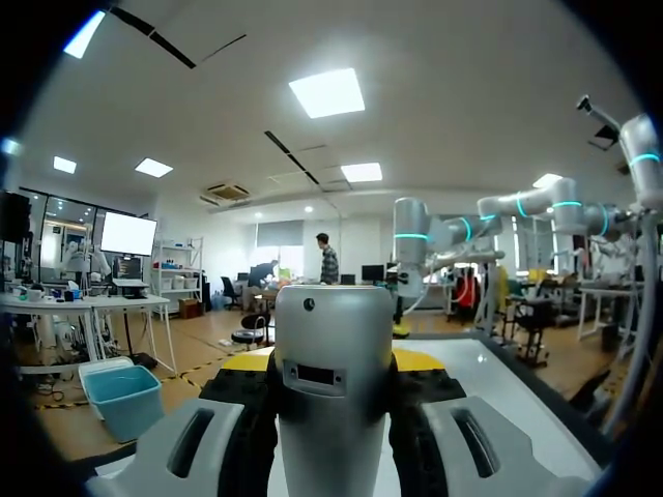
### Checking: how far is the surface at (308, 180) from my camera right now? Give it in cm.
376.5 centimetres.

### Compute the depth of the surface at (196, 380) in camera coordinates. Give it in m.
1.460 metres.

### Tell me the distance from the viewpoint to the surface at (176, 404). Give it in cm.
101.0 centimetres.

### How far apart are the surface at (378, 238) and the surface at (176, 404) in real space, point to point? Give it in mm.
4915 millimetres.

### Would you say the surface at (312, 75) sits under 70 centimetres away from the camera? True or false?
False.

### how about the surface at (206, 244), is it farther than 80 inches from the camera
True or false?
True.

